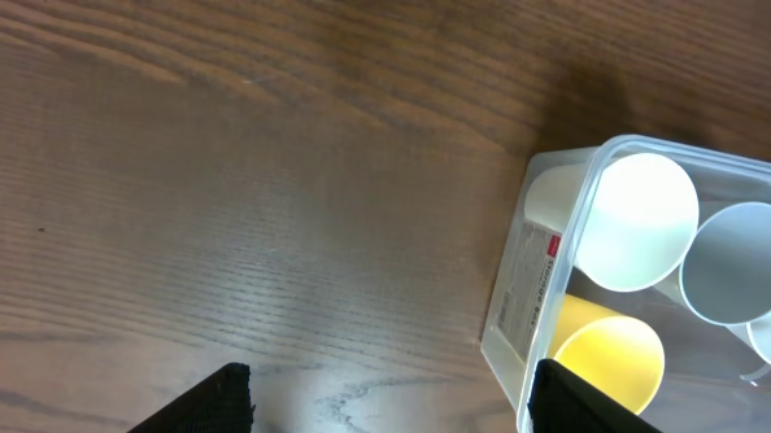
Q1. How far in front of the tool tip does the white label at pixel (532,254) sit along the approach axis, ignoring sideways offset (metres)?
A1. around 0.161 m

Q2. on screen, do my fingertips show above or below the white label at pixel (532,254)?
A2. below

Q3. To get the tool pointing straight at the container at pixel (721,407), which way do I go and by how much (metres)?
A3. 0.311 m to the right; 0.239 m down

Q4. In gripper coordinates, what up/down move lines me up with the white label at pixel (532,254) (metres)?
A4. 0.055 m down

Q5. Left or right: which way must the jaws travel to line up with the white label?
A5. right

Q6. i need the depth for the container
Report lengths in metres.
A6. around 0.382 m

